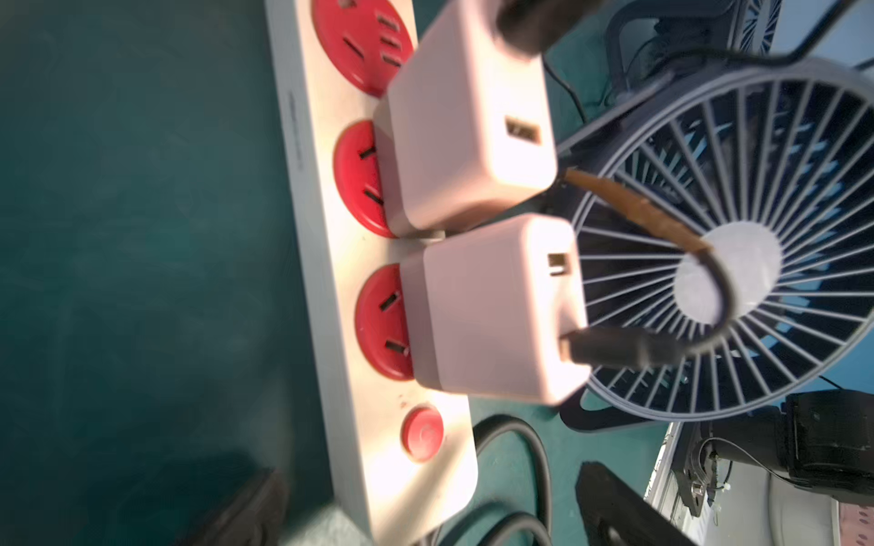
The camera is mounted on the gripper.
gripper translation to the white power strip (centimeters): left 1.1, down 1.0, back 0.5
